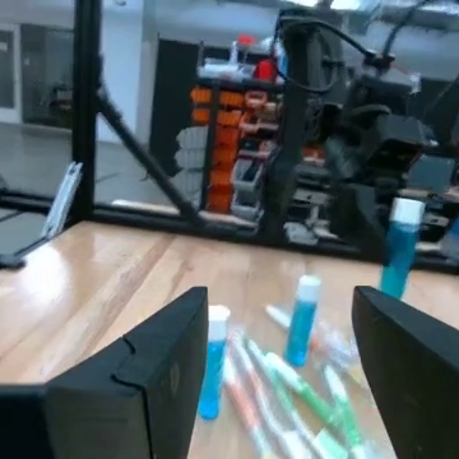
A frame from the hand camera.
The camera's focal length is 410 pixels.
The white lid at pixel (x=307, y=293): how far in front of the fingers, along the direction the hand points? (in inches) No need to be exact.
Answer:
Around 10 in to go.
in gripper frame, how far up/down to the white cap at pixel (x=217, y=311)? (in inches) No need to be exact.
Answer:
You'd move 5 in down.
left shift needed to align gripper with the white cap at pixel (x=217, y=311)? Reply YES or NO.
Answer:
YES
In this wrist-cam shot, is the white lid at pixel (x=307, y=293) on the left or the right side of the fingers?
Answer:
Right for the white lid at pixel (x=307, y=293).
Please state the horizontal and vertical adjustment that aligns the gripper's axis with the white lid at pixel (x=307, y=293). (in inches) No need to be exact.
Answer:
Go 2 in right and 5 in down.
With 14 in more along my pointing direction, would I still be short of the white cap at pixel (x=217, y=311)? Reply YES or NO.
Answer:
NO
